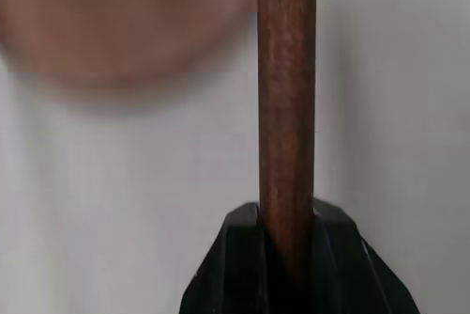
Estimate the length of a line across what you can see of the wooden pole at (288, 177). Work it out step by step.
True size ~ 1.1 cm
Endpoints: (260, 177), (312, 177)
Apparent size = 312 - 260 = 52 px
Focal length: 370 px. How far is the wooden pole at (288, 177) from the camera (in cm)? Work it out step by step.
Depth = focal length * true size / apparent size = 370 * 1.1 / 52 = 7.8 cm
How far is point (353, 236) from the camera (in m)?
0.072
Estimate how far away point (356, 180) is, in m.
0.156
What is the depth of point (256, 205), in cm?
8.7
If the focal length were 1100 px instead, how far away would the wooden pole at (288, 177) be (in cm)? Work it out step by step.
Depth = focal length * true size / apparent size = 1100 * 1.1 / 52 = 23.3 cm
